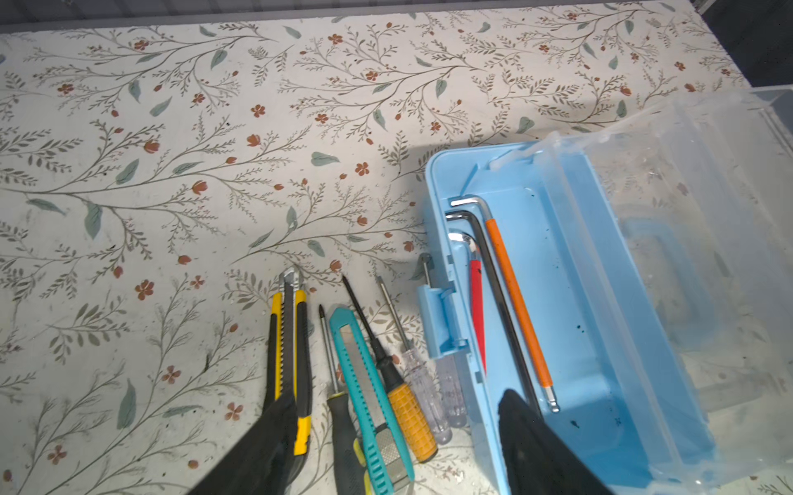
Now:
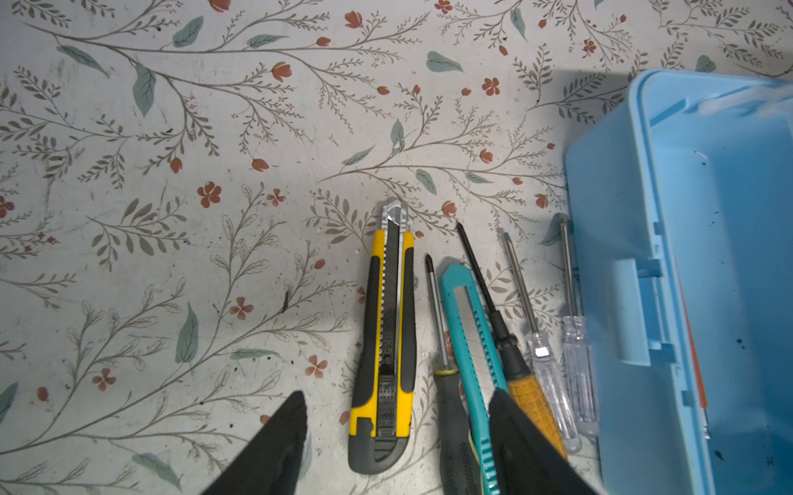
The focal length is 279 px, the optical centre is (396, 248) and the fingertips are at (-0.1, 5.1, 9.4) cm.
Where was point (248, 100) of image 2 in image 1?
[174, 213]
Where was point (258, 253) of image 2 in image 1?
[184, 328]
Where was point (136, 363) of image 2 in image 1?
[84, 436]
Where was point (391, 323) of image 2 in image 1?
[289, 364]
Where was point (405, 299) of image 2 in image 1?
[299, 343]
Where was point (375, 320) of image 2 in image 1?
[274, 364]
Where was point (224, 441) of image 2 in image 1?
[157, 489]
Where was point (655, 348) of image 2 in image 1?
[461, 344]
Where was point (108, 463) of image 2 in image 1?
out of view
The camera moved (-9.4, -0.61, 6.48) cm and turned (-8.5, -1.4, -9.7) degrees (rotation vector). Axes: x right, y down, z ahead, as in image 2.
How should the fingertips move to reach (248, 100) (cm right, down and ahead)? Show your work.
In image 1: (174, 213)
Lens distortion: small
Without the rotation = (174, 213) rotated by (8.5, 1.4, 9.7) degrees = (189, 133)
Shift in x = 189 - 248 = -59 px
Pixels from centre = 189 - 396 = -207 px
Depth = (focal length × move right - pixels from centre × move ahead) / shift = (279 × (-9.4) - (-207) × 6.48) / (-59) = (-2622.6 - (-1341.36)) / (-59) = -1281.24 / (-59) = 21.7 cm
Right of the camera ≈ -11.6 cm
Down from the camera ≈ -10.8 cm
Offset = (right, down, depth) - fingertips = (-11.6, -10.8, 21.7) - (-0.1, 5.1, 9.4) = (-11.5, -15.9, 12.3) cm
Between the fingers? no
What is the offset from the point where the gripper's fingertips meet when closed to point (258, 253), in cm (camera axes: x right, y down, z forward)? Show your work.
In image 1: (184, 328)
Lens distortion: small
Without the rotation = (184, 328) rotated by (8.5, 1.4, 9.7) degrees = (192, 249)
Shift in x = 192 - 258 = -66 px
Pixels from centre = 192 - 396 = -204 px
Depth = (focal length × move right - pixels from centre × move ahead) / shift = (279 × (-9.4) - (-204) × 6.48) / (-66) = (-2622.6 - (-1321.92)) / (-66) = -1300.68 / (-66) = 19.7 cm
Right of the camera = (x - centre x) × depth / focal length = (258 - 396) × 19.7 / 279 = -9.7 cm
Down from the camera = (y - centre y) × depth / focal length = (253 - 248) × 19.7 / 279 = 0.4 cm
Offset = (right, down, depth) - fingertips = (-9.7, 0.4, 19.7) - (-0.1, 5.1, 9.4) = (-9.6, -4.7, 10.3) cm
Between the fingers? no
